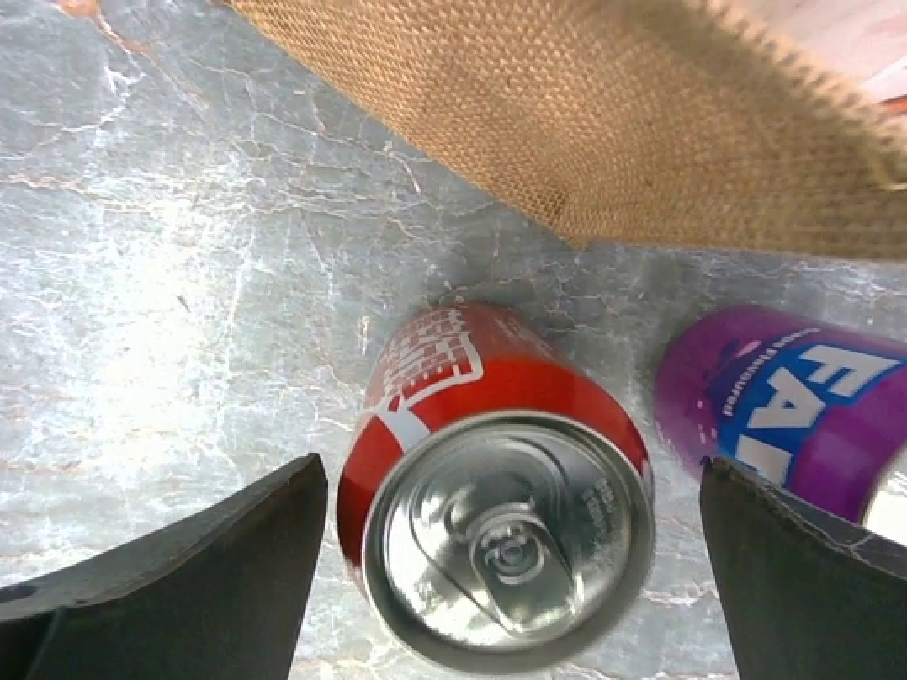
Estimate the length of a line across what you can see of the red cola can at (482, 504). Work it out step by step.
Real size ≈ 5.9 cm
Opposite edges: (383, 620), (589, 380)
Size in the image = √((589 - 383)² + (620 - 380)²) = 316 px
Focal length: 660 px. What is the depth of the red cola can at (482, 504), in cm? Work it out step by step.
Depth = focal length × real size / size in the image = 660 × 5.9 / 316 = 12.3 cm
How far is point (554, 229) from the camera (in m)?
0.214
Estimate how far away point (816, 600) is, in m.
0.093
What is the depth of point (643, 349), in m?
0.233
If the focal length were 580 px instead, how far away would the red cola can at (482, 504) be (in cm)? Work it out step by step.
Depth = focal length × real size / size in the image = 580 × 5.9 / 316 = 10.8 cm
